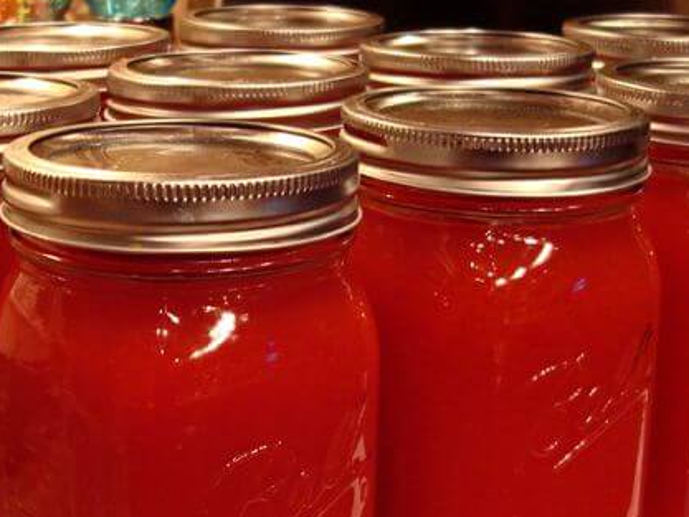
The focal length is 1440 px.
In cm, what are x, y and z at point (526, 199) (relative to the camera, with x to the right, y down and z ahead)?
(6, -2, 51)

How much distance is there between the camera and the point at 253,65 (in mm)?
688

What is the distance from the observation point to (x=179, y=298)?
45 cm

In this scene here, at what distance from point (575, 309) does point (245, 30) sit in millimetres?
299

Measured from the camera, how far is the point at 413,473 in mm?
555

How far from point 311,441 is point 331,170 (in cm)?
9

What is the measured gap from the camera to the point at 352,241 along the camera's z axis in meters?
0.51

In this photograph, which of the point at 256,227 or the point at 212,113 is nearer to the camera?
the point at 256,227

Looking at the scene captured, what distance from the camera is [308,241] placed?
0.45 metres

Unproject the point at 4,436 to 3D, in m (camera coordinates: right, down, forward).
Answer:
(-0.12, 0.06, 0.49)

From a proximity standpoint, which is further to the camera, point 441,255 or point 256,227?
point 441,255

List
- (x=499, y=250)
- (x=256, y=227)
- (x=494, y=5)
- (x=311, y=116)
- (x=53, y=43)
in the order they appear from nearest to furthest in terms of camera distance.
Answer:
(x=256, y=227)
(x=499, y=250)
(x=311, y=116)
(x=53, y=43)
(x=494, y=5)

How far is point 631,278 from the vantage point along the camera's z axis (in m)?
0.55

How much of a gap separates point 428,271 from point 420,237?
0.04 feet

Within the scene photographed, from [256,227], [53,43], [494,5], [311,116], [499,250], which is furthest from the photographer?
[494,5]

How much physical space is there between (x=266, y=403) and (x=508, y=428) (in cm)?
12

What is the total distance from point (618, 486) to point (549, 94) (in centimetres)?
16

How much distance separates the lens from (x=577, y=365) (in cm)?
54

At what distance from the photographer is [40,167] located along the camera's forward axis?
0.45 m

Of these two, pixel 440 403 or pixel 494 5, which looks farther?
pixel 494 5

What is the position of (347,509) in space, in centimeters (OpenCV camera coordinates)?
(0, 9, 50)

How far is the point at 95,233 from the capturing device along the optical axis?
438 millimetres

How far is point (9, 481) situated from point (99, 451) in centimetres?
6
